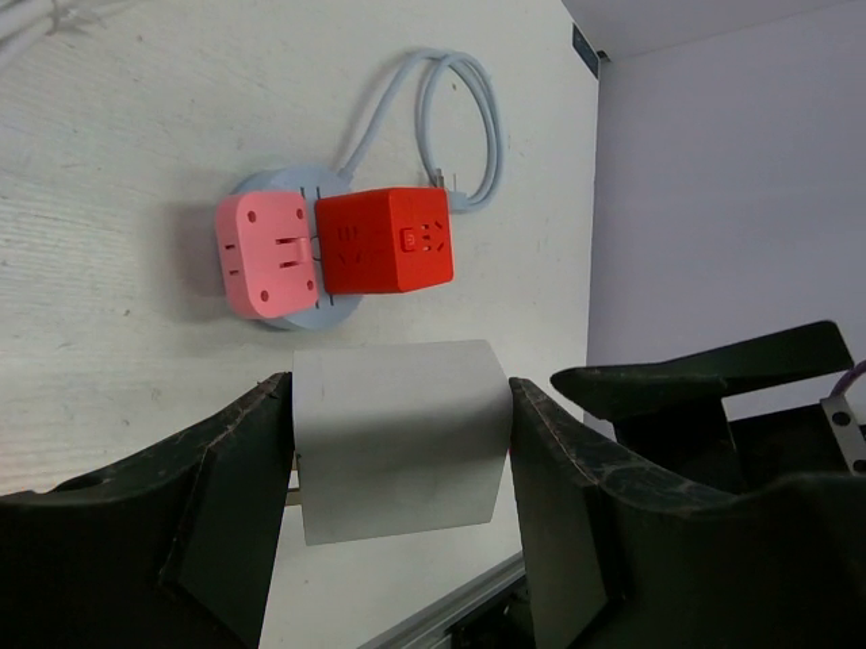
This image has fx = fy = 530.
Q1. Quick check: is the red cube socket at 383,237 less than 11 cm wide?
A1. yes

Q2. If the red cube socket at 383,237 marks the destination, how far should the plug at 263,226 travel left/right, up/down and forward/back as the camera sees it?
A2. 6.0 cm to the right, 0.1 cm down and 2.7 cm forward

